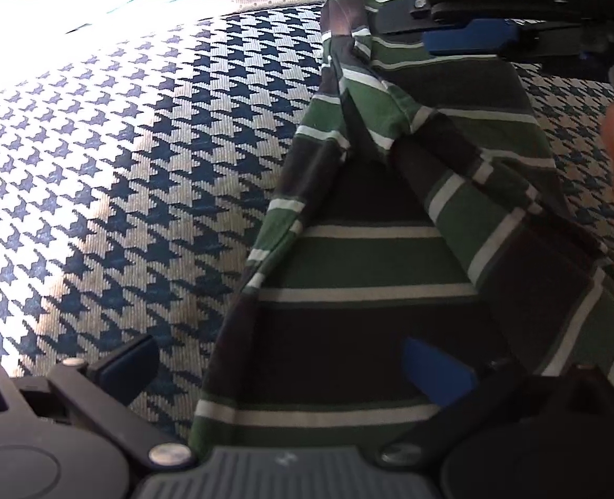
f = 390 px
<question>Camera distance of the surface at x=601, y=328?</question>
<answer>15.1 cm</answer>
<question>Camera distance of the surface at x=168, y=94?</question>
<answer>24.0 cm</answer>
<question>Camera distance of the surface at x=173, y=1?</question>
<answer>29.9 cm</answer>
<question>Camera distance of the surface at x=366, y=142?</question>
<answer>20.1 cm</answer>
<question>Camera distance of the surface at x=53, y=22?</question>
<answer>27.5 cm</answer>
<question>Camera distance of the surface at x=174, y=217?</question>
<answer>19.4 cm</answer>
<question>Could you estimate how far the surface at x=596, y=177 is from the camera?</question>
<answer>21.4 cm</answer>
